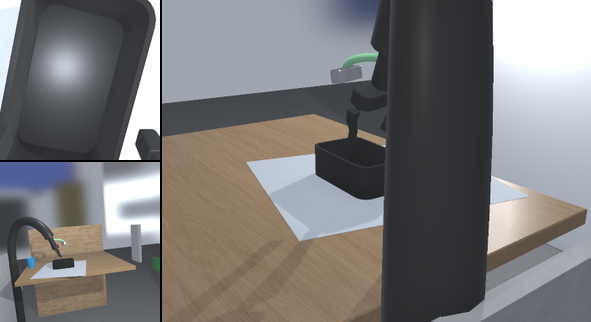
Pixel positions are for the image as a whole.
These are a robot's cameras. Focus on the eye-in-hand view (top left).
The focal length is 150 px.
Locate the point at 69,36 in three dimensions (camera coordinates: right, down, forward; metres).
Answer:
(-0.012, -0.050, 0.177)

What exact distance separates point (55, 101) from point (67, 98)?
0.014 metres

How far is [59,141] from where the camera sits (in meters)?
0.189

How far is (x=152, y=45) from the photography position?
0.191m

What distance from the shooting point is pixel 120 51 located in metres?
0.182

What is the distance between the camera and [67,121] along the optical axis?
0.188 meters

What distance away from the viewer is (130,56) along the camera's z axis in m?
0.149

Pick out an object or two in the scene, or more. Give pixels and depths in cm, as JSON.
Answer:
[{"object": "bin", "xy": [75, 77], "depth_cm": 18.2}]

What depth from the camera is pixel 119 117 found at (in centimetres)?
14.4

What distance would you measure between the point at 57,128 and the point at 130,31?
0.138m

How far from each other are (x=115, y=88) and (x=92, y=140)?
0.245ft

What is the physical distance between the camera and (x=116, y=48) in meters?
0.184

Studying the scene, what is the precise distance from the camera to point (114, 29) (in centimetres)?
18.1

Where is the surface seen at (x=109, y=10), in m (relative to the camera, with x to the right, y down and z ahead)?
(0.030, -0.070, 0.157)

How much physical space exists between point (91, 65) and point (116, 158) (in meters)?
0.100
